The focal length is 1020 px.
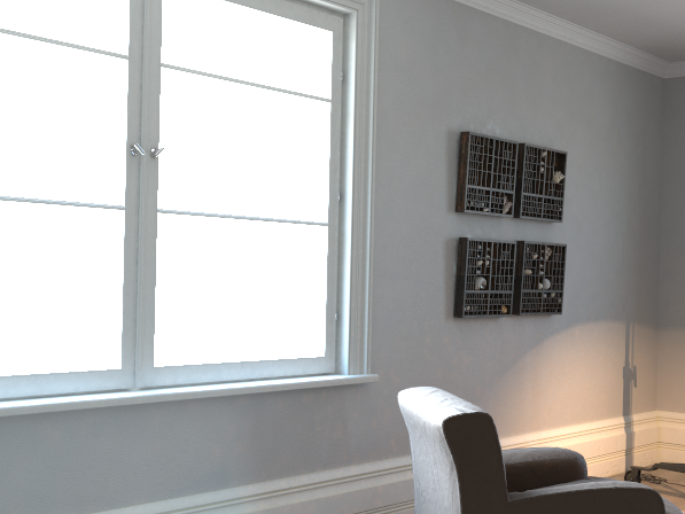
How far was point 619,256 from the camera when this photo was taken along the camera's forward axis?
6.66 metres

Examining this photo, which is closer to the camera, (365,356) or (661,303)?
(365,356)

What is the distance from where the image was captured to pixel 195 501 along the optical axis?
394 cm

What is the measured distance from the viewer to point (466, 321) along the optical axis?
536 centimetres

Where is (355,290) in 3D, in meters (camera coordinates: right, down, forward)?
(0.06, 0.16, 4.66)

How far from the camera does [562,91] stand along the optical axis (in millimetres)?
6097

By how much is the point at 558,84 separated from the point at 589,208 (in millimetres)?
815

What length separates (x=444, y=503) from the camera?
138 inches

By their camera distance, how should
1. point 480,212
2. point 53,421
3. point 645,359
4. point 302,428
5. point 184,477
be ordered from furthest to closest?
point 645,359 → point 480,212 → point 302,428 → point 184,477 → point 53,421

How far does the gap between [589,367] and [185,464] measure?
325 cm

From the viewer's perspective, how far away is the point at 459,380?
531 cm

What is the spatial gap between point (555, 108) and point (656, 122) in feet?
4.48

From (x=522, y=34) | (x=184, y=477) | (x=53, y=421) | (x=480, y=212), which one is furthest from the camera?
(x=522, y=34)

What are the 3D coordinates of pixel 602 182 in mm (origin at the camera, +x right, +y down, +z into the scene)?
(1640, -465, 6482)

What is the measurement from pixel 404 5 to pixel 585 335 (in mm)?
2500

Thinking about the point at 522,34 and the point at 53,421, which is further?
the point at 522,34

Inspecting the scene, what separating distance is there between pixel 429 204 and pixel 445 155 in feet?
0.95

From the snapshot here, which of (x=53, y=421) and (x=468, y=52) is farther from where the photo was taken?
(x=468, y=52)

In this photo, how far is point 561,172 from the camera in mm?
5991

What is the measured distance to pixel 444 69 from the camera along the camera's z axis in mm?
5201

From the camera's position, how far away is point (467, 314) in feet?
17.3

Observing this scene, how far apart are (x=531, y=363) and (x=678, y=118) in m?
2.32

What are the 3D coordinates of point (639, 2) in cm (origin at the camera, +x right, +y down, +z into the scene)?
(160, -137, 556)
